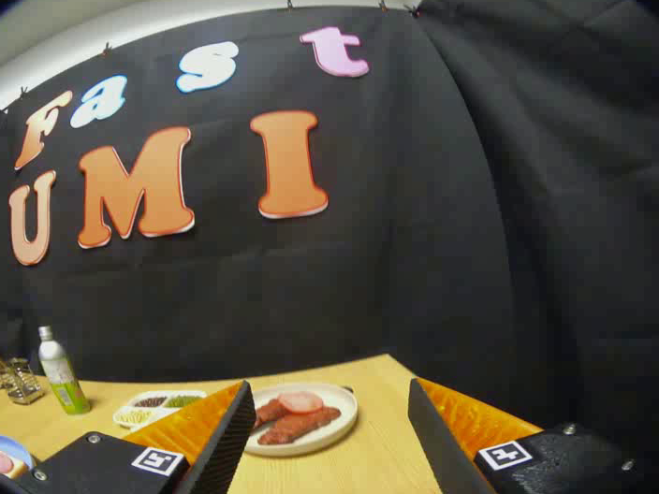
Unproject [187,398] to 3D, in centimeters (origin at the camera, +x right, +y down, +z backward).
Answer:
(-25.3, 30.3, -44.0)

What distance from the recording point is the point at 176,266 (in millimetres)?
677

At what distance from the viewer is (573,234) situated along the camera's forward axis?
518 millimetres

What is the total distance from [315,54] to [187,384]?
1.10m

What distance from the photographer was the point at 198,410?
0.10 m

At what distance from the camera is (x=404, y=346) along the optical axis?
0.72m

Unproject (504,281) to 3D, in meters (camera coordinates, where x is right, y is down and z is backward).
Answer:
(0.439, 0.094, -0.682)

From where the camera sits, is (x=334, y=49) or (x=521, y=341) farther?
(x=334, y=49)

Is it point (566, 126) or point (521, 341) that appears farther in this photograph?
point (521, 341)

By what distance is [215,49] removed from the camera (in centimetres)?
75.9

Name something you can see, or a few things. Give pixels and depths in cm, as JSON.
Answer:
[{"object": "white plate", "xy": [336, 431], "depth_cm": 31.3}, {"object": "green-filled tray", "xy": [163, 405], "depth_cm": 39.9}]

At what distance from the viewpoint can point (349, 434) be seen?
1.100 feet

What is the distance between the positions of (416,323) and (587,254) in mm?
462

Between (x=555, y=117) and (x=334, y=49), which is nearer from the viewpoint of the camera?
(x=555, y=117)

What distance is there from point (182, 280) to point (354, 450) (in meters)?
0.57

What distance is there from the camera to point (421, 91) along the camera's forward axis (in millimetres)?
764

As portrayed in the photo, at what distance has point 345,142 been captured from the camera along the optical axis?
0.76 meters

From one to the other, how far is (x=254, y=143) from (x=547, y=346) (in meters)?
0.96
